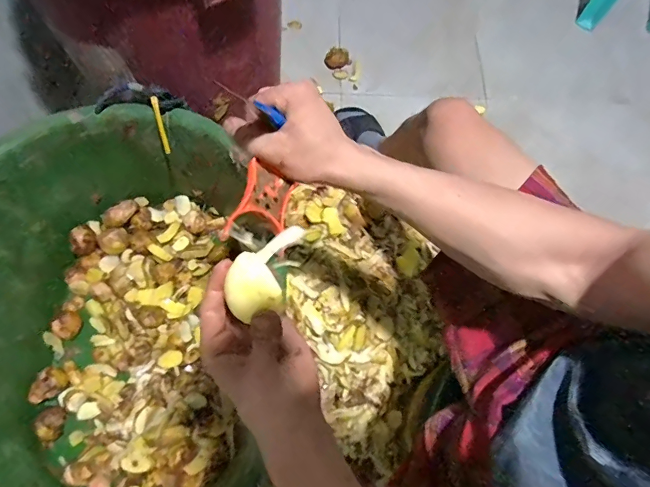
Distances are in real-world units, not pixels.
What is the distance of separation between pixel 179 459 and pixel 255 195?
21.74 inches

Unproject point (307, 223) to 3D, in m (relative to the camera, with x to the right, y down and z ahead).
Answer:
(-0.034, -0.039, 0.772)

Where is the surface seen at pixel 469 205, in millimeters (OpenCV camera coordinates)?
(125, -33, 352)

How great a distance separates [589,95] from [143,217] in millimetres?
1386

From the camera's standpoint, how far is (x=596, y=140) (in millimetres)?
1243

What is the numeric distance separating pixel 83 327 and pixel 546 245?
87.7cm

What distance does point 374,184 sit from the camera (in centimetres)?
35.7

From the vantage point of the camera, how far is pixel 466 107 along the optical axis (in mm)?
513

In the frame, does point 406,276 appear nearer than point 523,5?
Yes

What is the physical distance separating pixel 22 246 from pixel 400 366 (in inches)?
28.27

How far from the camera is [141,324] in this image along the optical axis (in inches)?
31.99

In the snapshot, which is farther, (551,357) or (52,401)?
(52,401)

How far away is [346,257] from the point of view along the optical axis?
0.732m

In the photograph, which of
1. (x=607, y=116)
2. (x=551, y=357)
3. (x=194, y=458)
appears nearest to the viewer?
(x=551, y=357)

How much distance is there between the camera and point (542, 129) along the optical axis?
1238mm

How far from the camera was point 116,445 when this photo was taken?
73.0 cm

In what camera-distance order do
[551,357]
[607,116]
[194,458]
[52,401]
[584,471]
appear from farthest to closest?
[607,116]
[52,401]
[194,458]
[551,357]
[584,471]

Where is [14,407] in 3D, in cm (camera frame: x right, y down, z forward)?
(-54.3, 28.7, 71.0)

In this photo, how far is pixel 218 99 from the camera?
740mm

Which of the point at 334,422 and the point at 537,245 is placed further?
the point at 334,422

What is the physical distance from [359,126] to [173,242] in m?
0.507

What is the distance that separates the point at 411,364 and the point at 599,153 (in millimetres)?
971

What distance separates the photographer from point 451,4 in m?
1.265
